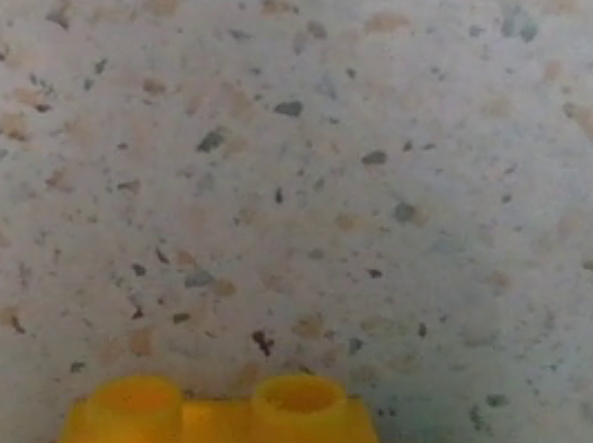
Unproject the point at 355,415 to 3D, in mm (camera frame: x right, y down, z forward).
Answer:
(6, 19, 90)

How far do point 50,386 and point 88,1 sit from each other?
0.041 meters

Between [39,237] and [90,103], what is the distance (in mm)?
15

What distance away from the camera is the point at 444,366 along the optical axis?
0.096m

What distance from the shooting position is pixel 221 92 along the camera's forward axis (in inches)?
3.34

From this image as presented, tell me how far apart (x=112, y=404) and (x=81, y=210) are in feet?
0.064

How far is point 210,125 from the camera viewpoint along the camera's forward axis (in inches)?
3.37

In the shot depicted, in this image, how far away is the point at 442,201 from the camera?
0.296 ft

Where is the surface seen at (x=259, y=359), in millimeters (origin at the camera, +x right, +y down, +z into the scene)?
(-4, 15, 93)

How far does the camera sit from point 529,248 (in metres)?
0.093

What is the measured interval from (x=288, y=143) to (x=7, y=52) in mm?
29

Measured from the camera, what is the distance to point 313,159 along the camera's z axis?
0.288ft

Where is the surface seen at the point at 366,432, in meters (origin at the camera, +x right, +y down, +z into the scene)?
(0.007, 0.021, 0.088)

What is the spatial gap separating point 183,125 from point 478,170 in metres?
0.030

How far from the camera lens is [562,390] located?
0.098 m

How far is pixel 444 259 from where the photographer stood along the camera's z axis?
0.092 m

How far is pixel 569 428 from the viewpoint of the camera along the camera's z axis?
9.9cm
